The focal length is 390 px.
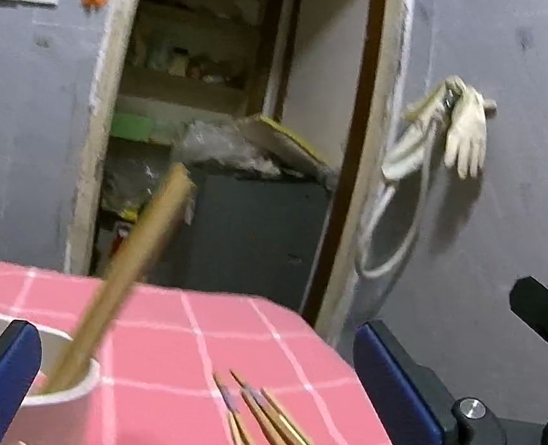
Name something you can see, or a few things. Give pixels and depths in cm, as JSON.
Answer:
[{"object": "pink checked tabletop", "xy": [152, 422], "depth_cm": 28.7}]

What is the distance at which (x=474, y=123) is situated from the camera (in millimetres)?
796

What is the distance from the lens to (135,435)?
26.5 centimetres

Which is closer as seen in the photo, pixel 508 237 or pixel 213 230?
pixel 508 237

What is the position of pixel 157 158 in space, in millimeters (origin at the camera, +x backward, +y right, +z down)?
(-1990, -610, -343)

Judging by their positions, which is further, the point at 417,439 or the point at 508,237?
the point at 508,237

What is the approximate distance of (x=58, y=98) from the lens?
68.8cm

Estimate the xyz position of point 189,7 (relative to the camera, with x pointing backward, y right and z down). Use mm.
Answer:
(-1907, -421, -1197)

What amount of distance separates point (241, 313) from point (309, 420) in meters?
0.21

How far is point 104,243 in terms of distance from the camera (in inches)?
72.33

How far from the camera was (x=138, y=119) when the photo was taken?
1831 mm

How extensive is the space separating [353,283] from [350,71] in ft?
2.75

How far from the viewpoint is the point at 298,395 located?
1.278 ft

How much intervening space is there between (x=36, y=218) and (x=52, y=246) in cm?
7.4

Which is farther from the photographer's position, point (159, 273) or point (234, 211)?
point (159, 273)

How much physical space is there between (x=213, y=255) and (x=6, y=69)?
0.87 metres

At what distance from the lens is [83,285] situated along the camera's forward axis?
1.525 ft

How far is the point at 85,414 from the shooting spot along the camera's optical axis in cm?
15.6
